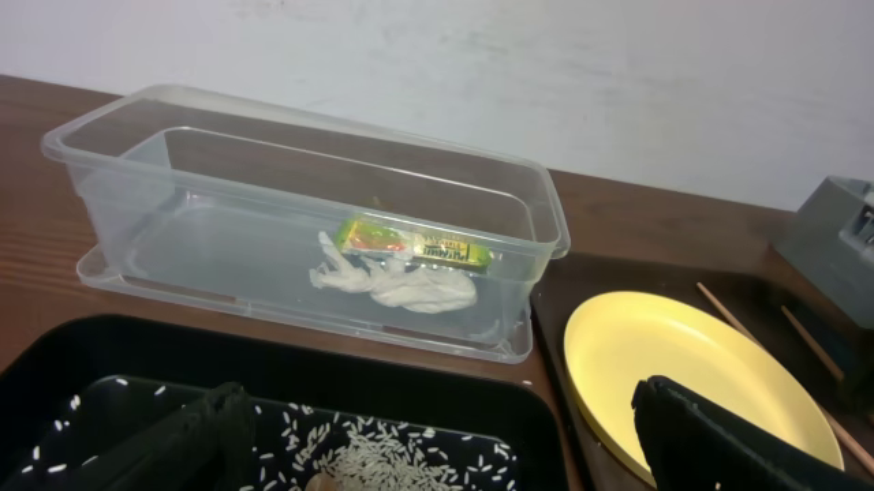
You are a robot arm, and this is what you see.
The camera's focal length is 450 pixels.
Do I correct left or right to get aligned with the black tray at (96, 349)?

left

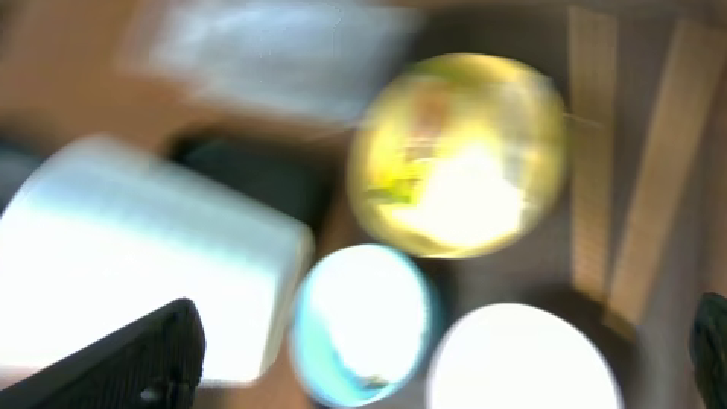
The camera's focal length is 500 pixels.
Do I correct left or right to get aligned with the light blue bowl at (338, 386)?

left

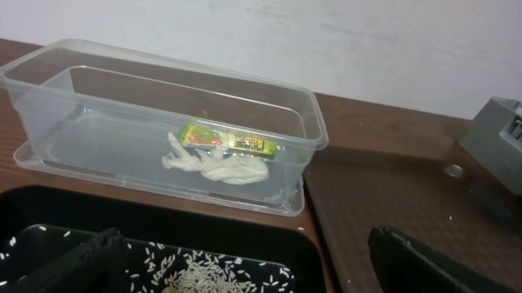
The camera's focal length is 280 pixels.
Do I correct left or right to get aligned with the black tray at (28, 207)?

left

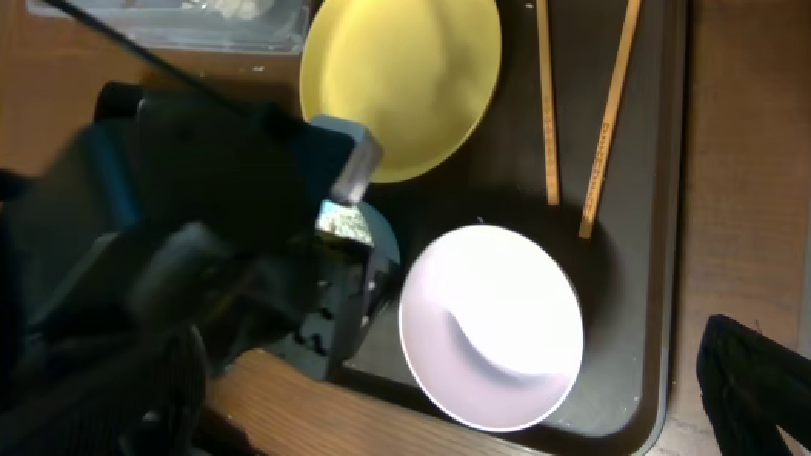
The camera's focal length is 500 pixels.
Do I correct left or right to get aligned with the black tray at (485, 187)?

right

